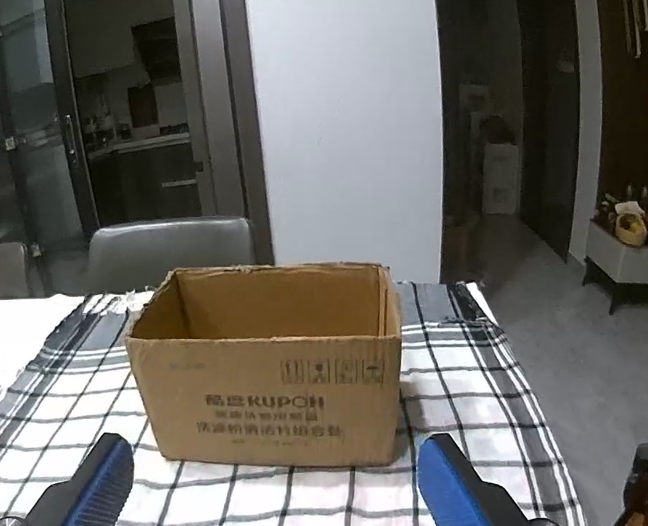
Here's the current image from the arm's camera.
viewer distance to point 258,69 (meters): 1.34
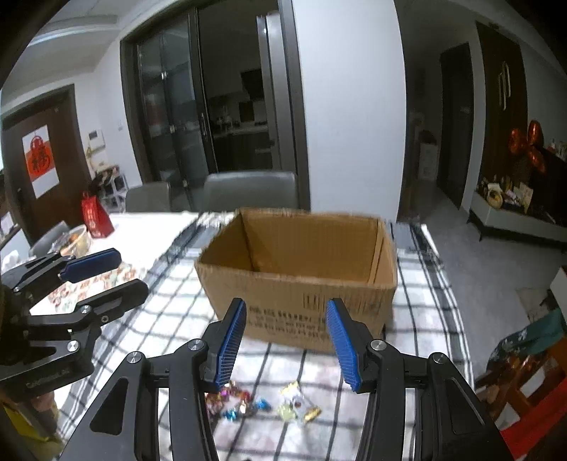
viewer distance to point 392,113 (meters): 0.97
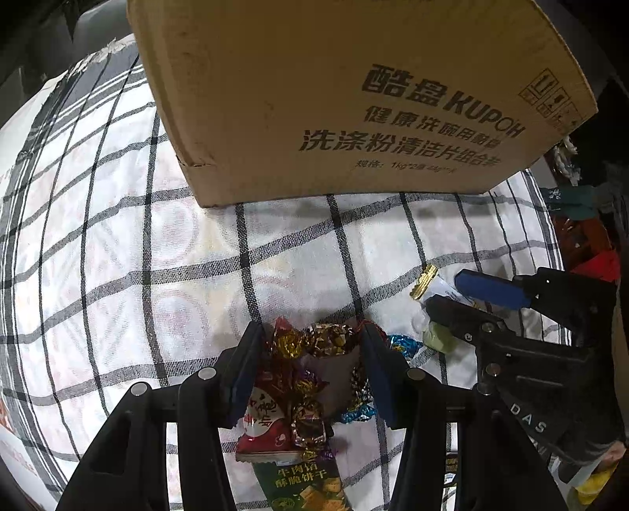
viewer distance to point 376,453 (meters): 0.12
